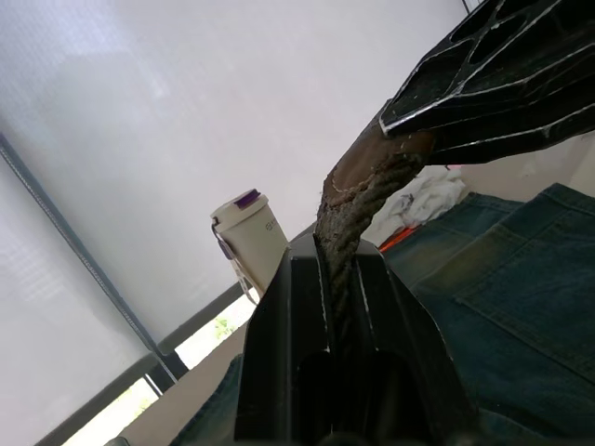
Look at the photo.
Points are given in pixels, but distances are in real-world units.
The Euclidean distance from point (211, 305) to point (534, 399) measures 60.7 cm.
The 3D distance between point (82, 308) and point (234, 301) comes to 27.8 cm.
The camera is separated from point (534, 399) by 21.9 cm.
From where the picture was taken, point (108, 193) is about 73.2 cm away.
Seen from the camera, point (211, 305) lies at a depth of 73.4 cm.
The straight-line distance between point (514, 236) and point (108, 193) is 70.6 cm.
